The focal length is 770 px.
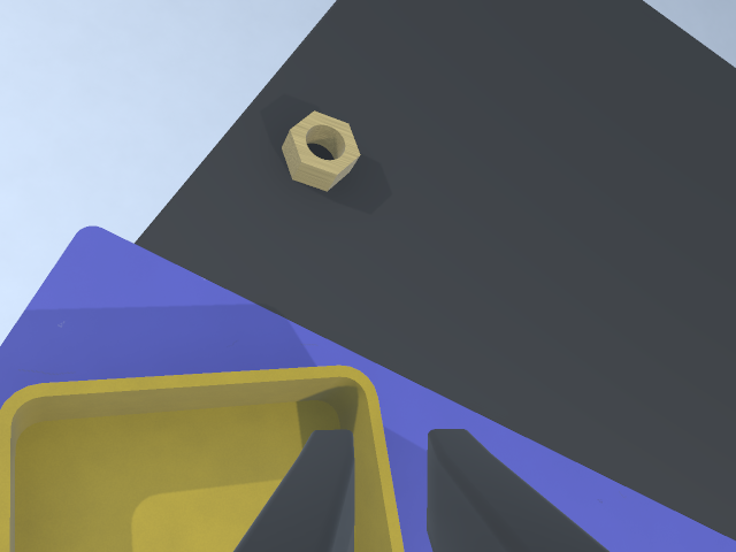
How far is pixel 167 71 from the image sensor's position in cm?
152.1

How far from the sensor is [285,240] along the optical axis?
1.454 feet

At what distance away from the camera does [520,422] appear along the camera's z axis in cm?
44.9

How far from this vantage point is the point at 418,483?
1.348 ft

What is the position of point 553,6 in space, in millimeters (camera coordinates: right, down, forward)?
(149, -216, 614)

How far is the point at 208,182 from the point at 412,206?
0.417 ft

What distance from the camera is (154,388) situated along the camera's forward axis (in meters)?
0.337

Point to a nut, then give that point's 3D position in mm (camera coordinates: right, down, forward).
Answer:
[329, 139], at (-24, -84, 472)

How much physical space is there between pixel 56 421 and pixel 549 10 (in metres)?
0.473

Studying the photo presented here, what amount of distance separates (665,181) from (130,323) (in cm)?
40.3

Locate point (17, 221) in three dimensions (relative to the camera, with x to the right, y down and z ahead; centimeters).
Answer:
(-58.8, -9.2, 129.8)

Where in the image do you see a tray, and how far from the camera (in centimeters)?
(177,459), 37.0 centimeters

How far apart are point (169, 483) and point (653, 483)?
28.6 cm

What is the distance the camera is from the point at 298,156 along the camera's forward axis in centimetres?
44.7

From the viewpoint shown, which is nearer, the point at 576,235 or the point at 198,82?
the point at 576,235

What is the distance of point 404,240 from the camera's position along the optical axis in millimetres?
472

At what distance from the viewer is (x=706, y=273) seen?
0.553 meters
